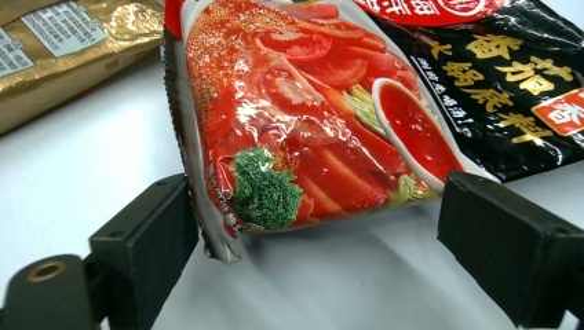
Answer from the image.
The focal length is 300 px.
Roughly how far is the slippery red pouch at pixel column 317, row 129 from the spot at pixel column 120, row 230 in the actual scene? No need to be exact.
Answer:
The 3D distance between the slippery red pouch at pixel column 317, row 129 and the spot at pixel column 120, row 230 comes to 62 millimeters.
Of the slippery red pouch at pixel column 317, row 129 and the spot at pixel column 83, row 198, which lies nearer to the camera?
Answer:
Of the slippery red pouch at pixel column 317, row 129 and the spot at pixel column 83, row 198, the shallower in depth is the slippery red pouch at pixel column 317, row 129.
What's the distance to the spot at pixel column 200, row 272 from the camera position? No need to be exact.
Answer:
Seen from the camera, the spot at pixel column 200, row 272 lies at a depth of 108 millimeters.
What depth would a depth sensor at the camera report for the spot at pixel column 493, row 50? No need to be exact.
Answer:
The spot at pixel column 493, row 50 appears at a camera distance of 146 millimeters.
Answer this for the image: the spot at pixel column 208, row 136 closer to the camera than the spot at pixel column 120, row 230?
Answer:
no
